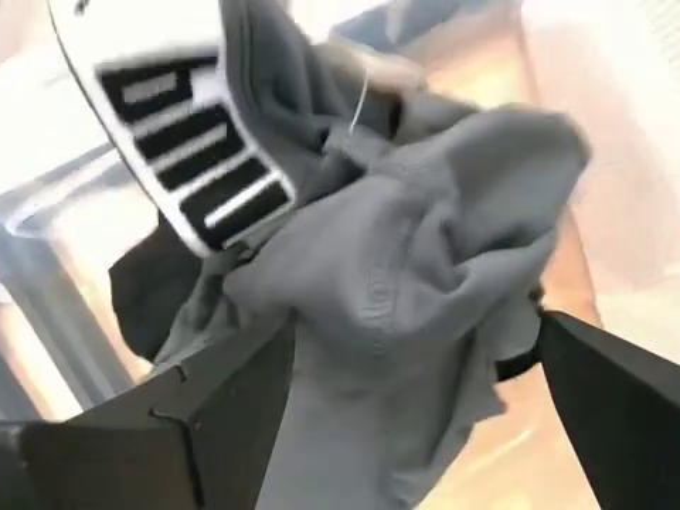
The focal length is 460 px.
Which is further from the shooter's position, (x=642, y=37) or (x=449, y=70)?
(x=449, y=70)

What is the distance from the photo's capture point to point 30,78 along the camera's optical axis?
251 mm

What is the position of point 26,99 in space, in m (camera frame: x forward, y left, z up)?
(0.252, 0.162, 0.081)

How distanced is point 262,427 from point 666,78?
21.1cm

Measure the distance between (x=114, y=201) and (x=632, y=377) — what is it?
0.254 meters

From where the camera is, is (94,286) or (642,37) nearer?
(642,37)

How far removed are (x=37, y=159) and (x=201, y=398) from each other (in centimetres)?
24.3

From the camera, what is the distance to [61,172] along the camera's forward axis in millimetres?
254

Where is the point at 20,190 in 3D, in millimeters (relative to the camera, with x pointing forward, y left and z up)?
(254, 167, 34)

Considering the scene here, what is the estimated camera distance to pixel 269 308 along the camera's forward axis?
11.9 centimetres

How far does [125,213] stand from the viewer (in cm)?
25.5

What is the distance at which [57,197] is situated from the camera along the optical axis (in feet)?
0.834

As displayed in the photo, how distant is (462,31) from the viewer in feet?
0.806

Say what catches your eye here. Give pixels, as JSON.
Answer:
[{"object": "crumpled grey fabric garment", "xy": [404, 298]}]

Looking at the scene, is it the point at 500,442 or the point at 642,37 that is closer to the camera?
the point at 642,37

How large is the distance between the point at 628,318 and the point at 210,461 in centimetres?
26.7

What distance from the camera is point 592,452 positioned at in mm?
81

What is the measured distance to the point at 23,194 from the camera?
0.834ft
